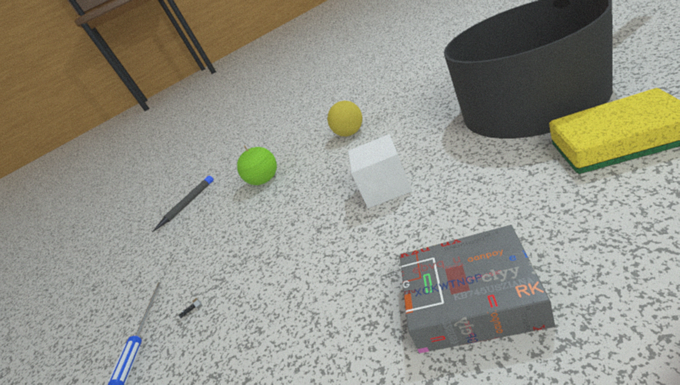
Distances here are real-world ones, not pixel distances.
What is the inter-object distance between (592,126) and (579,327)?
0.644ft

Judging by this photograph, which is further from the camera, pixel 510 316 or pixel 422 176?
pixel 422 176

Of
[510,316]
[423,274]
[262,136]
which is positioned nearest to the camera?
[510,316]

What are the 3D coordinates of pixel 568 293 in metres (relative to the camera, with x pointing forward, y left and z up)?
(0.258, -0.156, -0.069)

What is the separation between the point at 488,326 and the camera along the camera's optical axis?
0.809 ft

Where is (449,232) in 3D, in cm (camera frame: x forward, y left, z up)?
(35.1, -10.1, -3.7)

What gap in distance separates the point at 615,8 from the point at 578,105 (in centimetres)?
33.6

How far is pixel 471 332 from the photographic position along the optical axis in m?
0.251

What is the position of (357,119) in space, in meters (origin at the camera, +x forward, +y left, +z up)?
(0.588, -0.027, 0.113)

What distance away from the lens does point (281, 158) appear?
0.662 meters

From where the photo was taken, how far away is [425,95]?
0.623m

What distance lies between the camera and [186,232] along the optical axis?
581mm

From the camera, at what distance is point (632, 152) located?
12.81 inches

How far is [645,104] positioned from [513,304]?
9.57 inches

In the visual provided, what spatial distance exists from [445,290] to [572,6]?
0.395m

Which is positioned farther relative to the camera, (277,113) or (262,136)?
(277,113)

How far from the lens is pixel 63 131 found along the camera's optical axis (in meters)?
2.162

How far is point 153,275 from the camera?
1.689ft

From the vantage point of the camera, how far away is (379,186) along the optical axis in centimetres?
41.8

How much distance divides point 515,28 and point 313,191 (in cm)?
34.4

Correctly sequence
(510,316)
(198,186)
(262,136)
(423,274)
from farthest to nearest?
(262,136), (198,186), (423,274), (510,316)

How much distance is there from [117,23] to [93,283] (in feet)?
6.814

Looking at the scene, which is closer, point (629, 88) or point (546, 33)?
point (629, 88)
